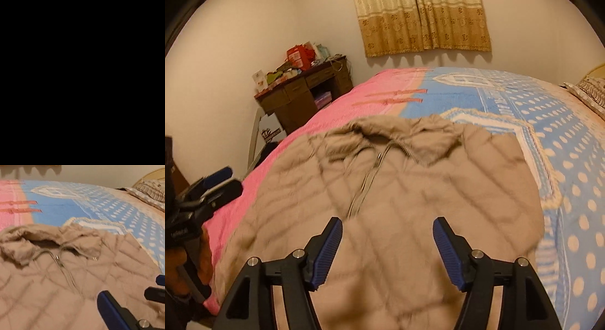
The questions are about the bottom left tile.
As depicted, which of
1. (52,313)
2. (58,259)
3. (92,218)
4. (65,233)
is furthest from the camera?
(92,218)

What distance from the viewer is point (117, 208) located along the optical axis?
2.870ft

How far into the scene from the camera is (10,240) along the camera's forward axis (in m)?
0.30

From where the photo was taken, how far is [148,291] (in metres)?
0.20

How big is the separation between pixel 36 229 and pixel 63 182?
3.323ft

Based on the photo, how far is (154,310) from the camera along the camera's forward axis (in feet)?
0.85

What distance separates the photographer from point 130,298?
28.2cm

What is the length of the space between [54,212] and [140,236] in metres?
0.38

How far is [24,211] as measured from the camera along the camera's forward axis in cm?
56.0

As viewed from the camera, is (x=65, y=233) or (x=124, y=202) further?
(x=124, y=202)

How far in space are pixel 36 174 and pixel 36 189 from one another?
118.2 centimetres

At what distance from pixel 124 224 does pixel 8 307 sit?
601 millimetres

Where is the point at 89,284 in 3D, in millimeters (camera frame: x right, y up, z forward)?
(17, -73, 295)

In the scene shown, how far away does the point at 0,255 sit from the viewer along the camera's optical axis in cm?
27.4

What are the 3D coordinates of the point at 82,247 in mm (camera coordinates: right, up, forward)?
(0, 1, 388)

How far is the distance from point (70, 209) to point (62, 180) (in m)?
1.58

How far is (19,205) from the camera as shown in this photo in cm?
60.0

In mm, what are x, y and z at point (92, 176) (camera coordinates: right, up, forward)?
(221, 1080, 2162)

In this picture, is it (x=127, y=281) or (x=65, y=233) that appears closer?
(x=127, y=281)

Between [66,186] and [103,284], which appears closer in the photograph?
[103,284]

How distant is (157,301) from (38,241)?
29.9 cm

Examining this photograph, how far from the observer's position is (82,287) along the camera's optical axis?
0.29m

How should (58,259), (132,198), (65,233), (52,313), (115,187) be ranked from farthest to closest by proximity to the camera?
(115,187) > (132,198) > (65,233) > (58,259) > (52,313)
